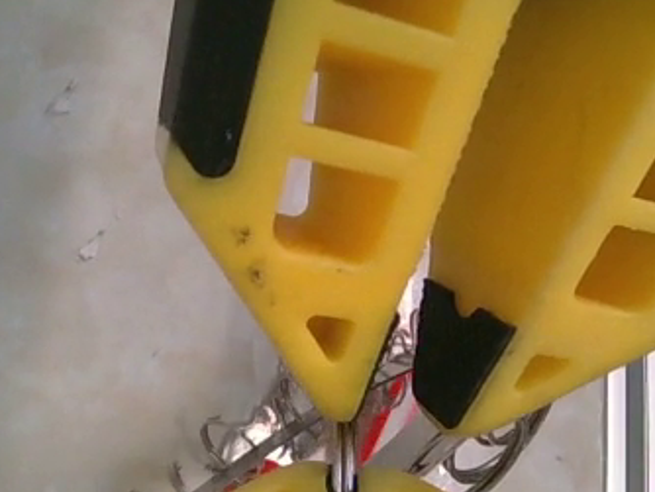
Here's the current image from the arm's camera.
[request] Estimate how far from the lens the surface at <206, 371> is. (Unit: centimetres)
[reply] around 25.4 centimetres
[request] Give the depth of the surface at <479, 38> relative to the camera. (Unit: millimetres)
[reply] around 65 millimetres
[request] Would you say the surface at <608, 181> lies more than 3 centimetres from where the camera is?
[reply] yes
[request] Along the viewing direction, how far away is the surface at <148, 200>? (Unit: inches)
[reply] around 10.3 inches
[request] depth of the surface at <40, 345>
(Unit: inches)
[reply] around 9.5 inches
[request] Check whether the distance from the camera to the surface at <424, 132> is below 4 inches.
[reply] yes
